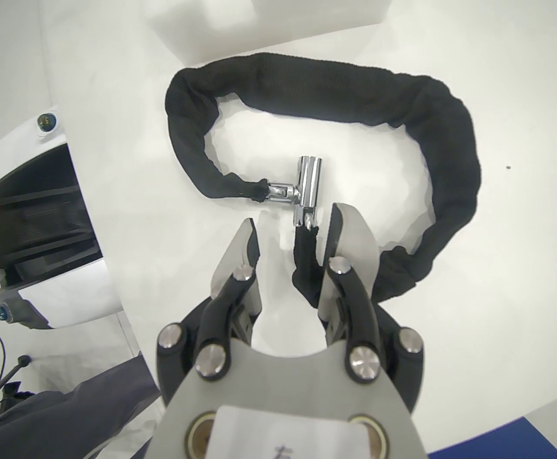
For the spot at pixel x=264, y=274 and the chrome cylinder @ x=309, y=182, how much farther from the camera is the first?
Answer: The distance from the camera to the spot at pixel x=264, y=274 minus the distance to the chrome cylinder @ x=309, y=182 comes out to 0.9 inches.
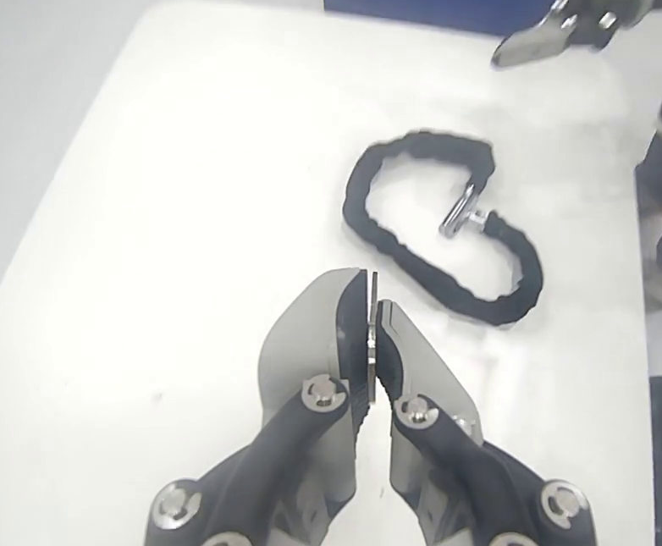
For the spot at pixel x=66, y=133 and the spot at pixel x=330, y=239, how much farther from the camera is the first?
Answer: The distance from the camera to the spot at pixel x=66, y=133 minus the distance to the spot at pixel x=330, y=239 comes out to 36.0 inches.
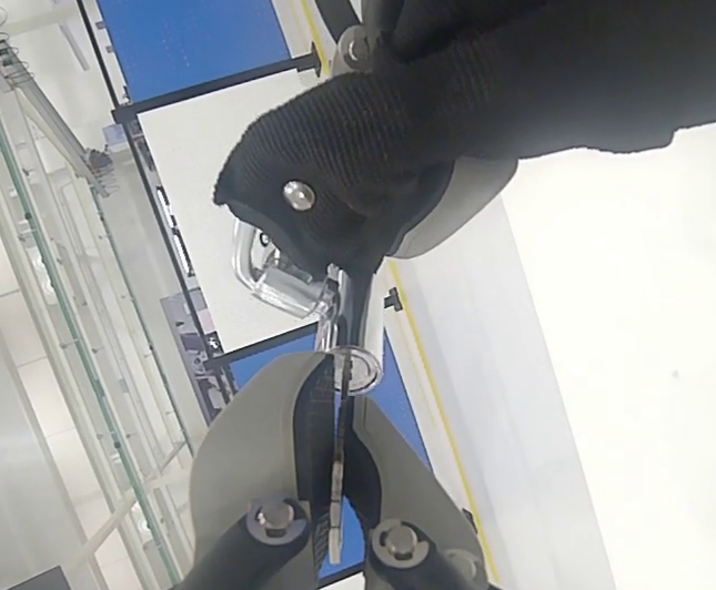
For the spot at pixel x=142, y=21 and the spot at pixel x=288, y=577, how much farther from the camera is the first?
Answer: The distance from the camera to the spot at pixel x=142, y=21 minus the distance to the spot at pixel x=288, y=577 comes out to 121.4 inches.
